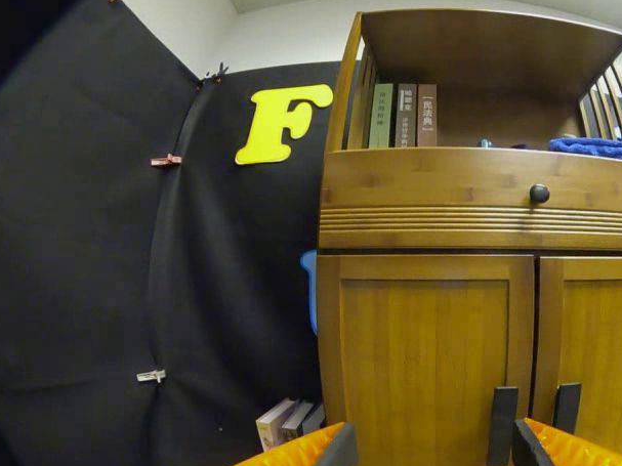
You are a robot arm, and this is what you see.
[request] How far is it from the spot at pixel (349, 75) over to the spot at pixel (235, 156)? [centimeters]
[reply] 58.2 cm
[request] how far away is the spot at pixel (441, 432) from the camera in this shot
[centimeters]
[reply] 33.6 cm
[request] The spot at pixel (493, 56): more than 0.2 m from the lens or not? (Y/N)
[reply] Y
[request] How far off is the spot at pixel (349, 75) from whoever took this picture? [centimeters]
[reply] 52.4 cm
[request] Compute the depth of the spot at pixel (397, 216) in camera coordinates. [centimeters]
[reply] 40.4 cm
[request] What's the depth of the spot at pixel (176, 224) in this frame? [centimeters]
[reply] 100.9 cm
